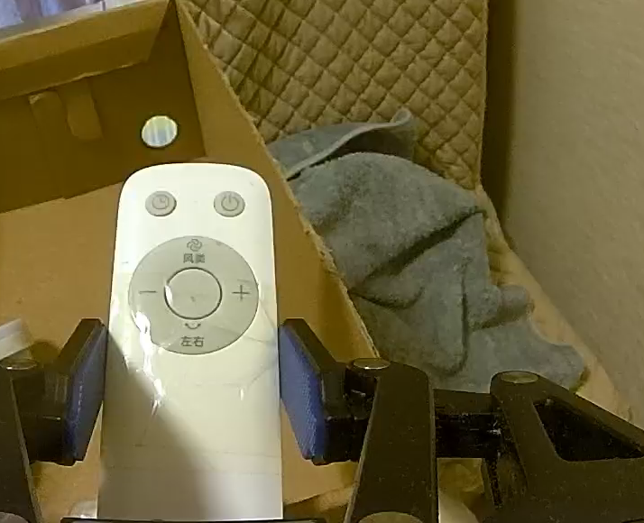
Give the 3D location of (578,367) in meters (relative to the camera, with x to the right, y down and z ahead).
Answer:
(0.277, 0.117, 0.683)

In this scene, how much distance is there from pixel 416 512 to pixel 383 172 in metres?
0.688

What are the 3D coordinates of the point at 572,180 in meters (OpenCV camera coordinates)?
(0.336, -0.097, 0.854)

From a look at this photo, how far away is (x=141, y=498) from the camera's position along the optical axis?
126 millimetres

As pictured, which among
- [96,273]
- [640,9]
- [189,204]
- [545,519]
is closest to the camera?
[545,519]

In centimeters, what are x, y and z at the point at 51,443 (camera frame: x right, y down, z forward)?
(-3.8, 2.7, 9.0)

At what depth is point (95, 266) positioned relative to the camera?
1.343 ft

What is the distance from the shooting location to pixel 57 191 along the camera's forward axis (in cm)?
44.5

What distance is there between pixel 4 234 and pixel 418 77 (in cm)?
54.6

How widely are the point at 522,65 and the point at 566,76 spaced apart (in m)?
0.098

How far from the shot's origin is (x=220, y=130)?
37.5 centimetres

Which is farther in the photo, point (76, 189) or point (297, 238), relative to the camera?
point (76, 189)

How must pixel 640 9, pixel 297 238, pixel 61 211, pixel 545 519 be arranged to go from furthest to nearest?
pixel 640 9 > pixel 61 211 > pixel 297 238 > pixel 545 519

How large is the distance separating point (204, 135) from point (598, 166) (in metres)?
0.543

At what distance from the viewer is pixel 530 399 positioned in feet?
0.294

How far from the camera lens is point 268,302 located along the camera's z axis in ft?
0.487

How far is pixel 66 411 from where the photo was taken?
92 mm

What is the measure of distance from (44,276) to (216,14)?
15.27 inches

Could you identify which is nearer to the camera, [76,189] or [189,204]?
[189,204]

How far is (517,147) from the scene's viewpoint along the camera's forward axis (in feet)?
3.149

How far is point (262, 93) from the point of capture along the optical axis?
0.745 m

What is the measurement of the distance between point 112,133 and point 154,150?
3.5 centimetres
